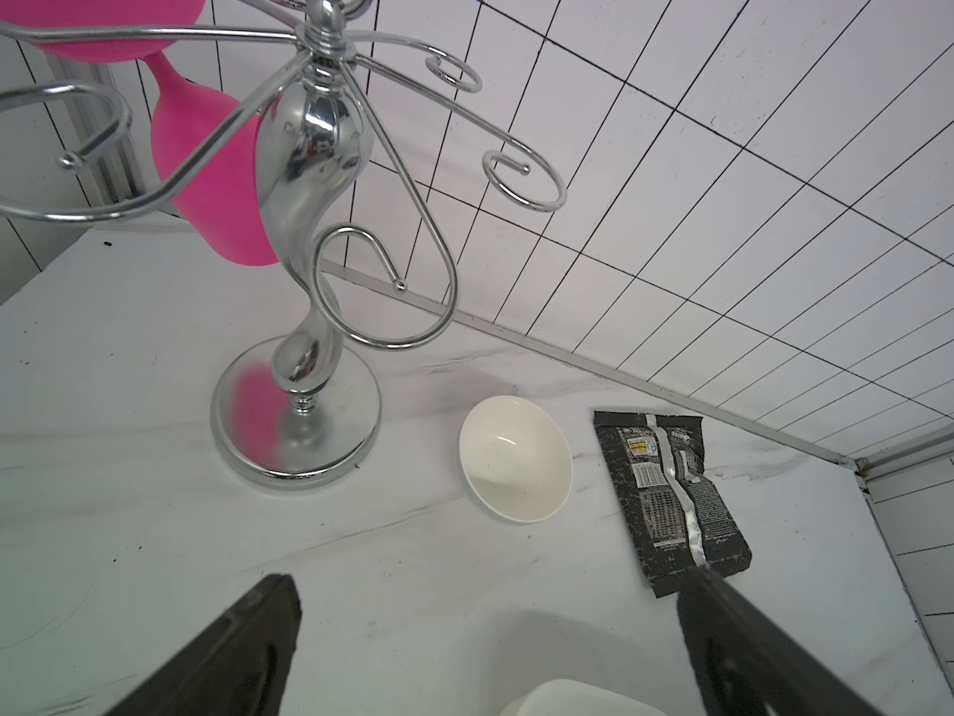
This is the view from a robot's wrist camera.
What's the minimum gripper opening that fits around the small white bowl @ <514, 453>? The small white bowl @ <514, 453>: about 109 mm.
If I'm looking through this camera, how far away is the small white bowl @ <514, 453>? It's 437 mm away.
